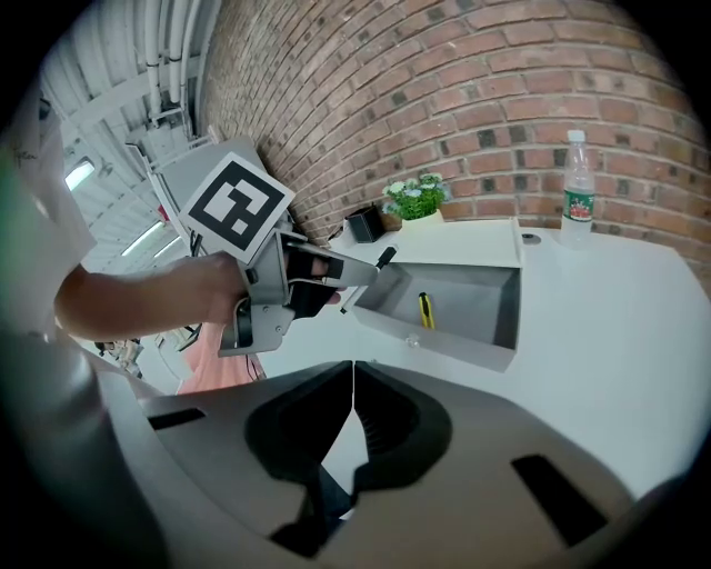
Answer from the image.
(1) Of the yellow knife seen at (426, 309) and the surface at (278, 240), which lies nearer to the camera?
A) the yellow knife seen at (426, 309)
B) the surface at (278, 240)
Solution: B) the surface at (278, 240)
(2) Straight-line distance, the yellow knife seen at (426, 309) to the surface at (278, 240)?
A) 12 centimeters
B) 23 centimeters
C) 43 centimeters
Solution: B) 23 centimeters
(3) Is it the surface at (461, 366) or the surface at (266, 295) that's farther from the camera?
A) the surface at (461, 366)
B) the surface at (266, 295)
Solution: A) the surface at (461, 366)
